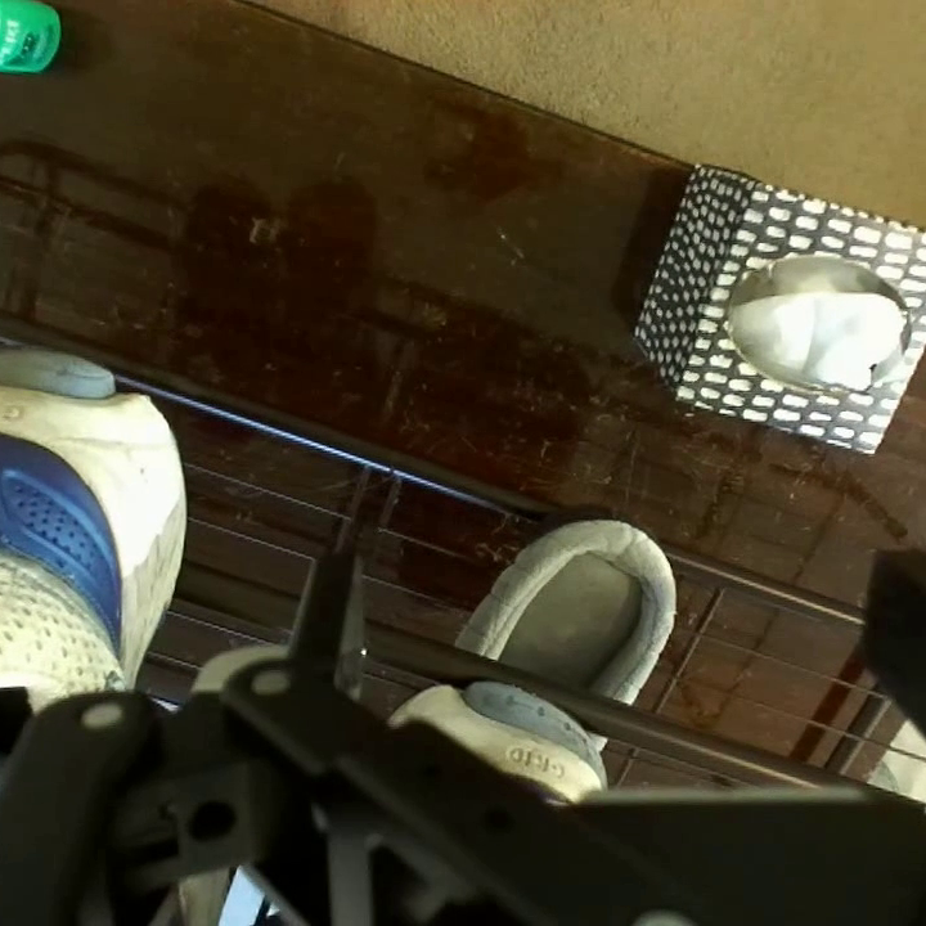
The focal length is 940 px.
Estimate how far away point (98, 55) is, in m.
0.560
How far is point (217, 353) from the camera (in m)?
0.625
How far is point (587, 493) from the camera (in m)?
0.653
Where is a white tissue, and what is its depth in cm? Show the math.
Position in the image: (814, 336)
Endpoints: (735, 341), (900, 341)
Size in the image = 900 - 735 = 165 px
Physical size ≈ 7.8 cm
Distance = focal length × physical size / size in the image = 940 × 7.8 / 165 = 44.4 cm
